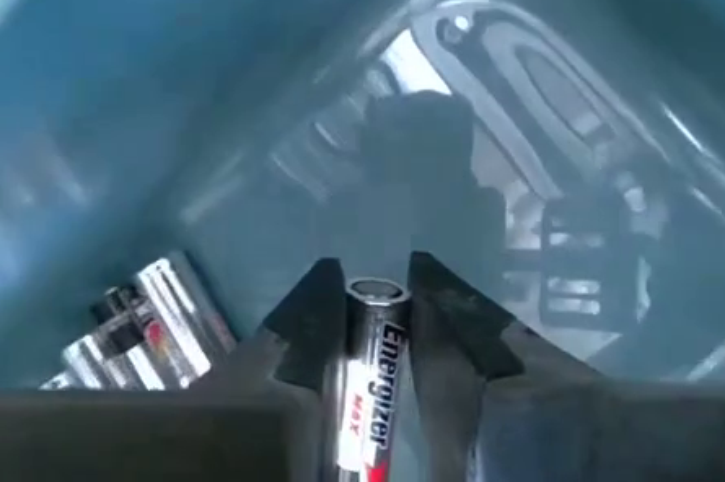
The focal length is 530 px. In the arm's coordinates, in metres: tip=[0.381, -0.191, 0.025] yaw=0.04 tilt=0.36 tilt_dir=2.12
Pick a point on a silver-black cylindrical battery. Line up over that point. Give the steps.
Silver-black cylindrical battery: at (370, 370)
Spot straight below the gripper: (363, 283)
Offset right in the image ≈ 0.003 m
Offset up in the image ≈ -0.010 m
Image right, in the arm's axes = (cos(yaw), sin(yaw)) = (cos(0.04), sin(0.04)) = (0.999, 0.040)
Image up, in the arm's axes = (-sin(yaw), cos(yaw)) = (-0.040, 0.999)
Move = offset right × image right + offset up × image up = 0.003 × (0.999, 0.040) + (-0.010) × (-0.040, 0.999) = (0.003, -0.010) m
New position = tip + move = (0.381, -0.191) + (0.003, -0.010) = (0.384, -0.201) m
Distance to move = √(0.003² + (-0.010)²) = 0.010 m
Lined up before the move (within 0.02 m)? 0.010 < 0.02, so yes
